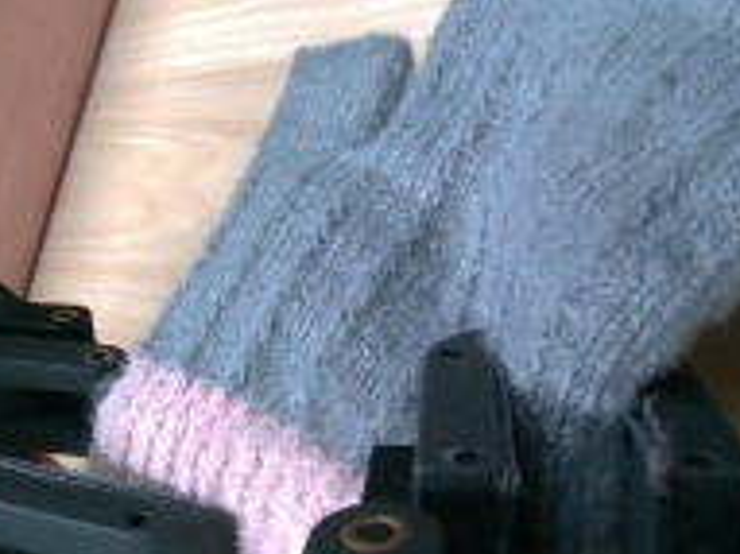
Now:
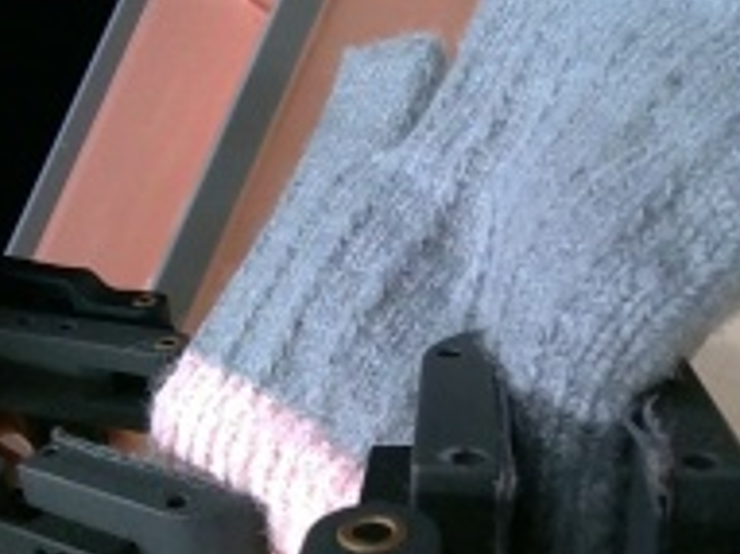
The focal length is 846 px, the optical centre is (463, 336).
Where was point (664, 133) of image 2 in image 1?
moved
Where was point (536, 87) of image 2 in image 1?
moved
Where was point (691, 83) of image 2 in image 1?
moved
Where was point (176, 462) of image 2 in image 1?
moved
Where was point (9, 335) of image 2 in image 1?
moved
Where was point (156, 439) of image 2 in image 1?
moved
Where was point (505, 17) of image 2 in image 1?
moved
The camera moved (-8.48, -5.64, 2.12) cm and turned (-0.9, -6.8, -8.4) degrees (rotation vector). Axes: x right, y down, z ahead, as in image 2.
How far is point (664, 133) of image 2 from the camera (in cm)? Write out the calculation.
In image 1: it moved, so can't triangulate
Estimated depth ~ 9.0 cm
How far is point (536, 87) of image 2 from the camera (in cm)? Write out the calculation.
In image 1: it moved, so can't triangulate
Estimated depth ~ 11.0 cm
